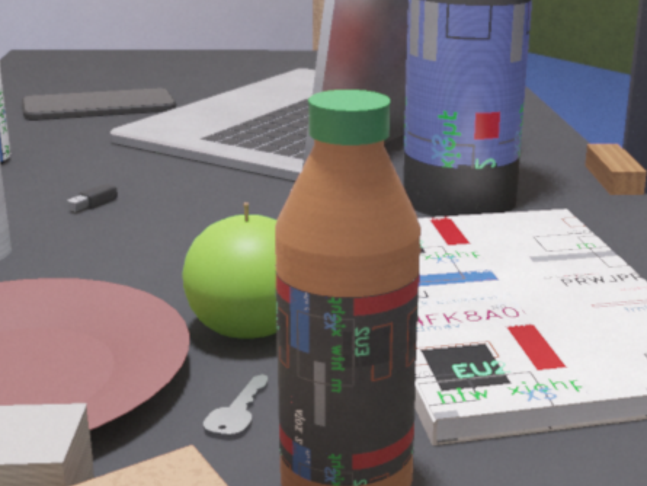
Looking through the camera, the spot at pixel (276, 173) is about 77.6cm away.
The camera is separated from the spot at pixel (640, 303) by 53.4cm.
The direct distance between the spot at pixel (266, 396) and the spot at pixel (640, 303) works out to 22.0cm.
